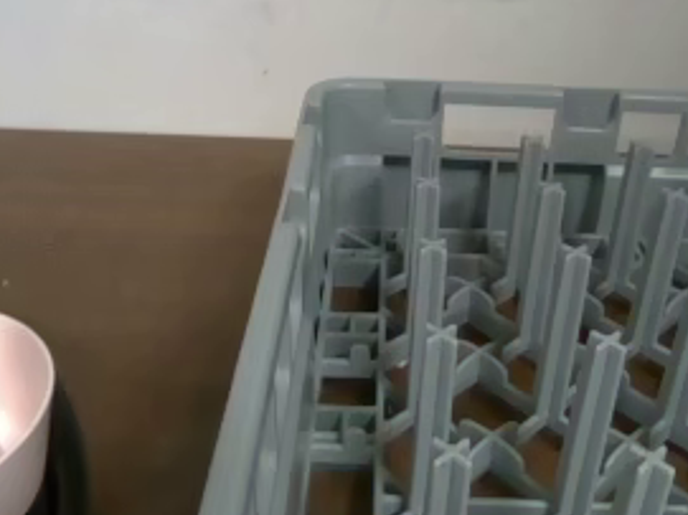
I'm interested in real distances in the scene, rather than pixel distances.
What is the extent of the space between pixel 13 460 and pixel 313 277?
0.437 feet

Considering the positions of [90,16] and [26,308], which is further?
[90,16]

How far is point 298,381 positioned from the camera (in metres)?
0.299

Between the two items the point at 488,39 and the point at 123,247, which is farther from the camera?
the point at 488,39

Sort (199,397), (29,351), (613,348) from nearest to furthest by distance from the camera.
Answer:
(613,348) < (29,351) < (199,397)

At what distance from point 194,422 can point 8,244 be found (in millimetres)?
197

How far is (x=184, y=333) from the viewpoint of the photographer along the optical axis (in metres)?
0.417

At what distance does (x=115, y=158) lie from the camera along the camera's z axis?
593 millimetres

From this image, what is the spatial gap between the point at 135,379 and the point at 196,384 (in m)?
0.029

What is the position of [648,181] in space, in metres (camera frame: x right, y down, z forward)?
(0.160, -0.040, 0.422)

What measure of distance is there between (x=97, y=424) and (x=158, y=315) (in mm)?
82

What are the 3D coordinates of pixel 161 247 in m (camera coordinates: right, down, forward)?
(-0.106, -0.006, 0.488)

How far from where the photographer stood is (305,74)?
0.597 meters

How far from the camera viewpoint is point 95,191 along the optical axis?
0.547 meters

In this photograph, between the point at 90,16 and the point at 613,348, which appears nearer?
the point at 613,348

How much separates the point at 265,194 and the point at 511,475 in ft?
0.958

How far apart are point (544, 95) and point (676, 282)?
12.5 centimetres

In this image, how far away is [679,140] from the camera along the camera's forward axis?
0.446m

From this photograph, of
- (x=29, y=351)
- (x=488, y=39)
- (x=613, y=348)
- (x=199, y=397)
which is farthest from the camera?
(x=488, y=39)

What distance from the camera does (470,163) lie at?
44.6 cm

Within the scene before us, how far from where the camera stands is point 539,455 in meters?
0.325

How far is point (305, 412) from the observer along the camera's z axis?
0.318 m

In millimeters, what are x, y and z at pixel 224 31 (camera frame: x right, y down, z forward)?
(-83, -160, 583)
